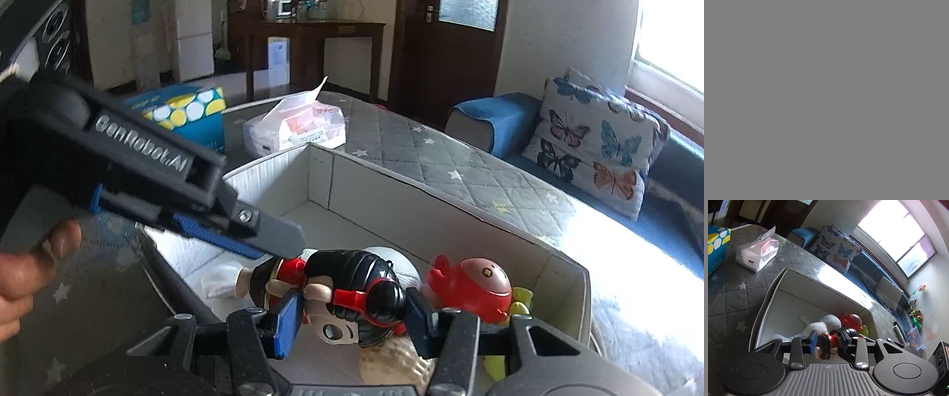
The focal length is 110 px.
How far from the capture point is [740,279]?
200 millimetres

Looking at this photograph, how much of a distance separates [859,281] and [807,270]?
4.568 feet

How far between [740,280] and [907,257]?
3286 mm

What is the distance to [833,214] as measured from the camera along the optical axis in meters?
1.346

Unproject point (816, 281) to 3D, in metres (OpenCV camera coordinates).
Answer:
(-0.030, -0.056, 0.252)

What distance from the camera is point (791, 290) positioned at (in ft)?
0.851

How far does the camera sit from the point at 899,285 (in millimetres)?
2308

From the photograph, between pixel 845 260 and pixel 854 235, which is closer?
pixel 845 260

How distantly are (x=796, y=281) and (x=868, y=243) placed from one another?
2428 mm

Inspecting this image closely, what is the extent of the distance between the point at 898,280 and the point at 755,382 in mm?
3111

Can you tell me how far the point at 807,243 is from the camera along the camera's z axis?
3.731 ft

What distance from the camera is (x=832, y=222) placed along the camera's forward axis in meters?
1.439

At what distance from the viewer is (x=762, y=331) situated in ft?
0.569

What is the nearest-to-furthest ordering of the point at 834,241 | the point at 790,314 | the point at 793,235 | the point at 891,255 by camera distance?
the point at 790,314, the point at 793,235, the point at 834,241, the point at 891,255

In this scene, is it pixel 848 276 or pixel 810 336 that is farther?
pixel 848 276

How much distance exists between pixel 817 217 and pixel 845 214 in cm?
45.6

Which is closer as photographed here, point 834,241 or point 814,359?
point 814,359

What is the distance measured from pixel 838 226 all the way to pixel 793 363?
1.951 metres

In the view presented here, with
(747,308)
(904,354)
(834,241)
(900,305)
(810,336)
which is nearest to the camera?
(904,354)

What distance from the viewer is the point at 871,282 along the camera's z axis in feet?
6.136

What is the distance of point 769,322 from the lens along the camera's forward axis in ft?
0.637

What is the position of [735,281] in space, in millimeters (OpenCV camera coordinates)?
(-219, -57, 187)

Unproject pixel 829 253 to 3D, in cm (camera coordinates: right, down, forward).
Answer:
(-0.2, -70.3, 137.9)
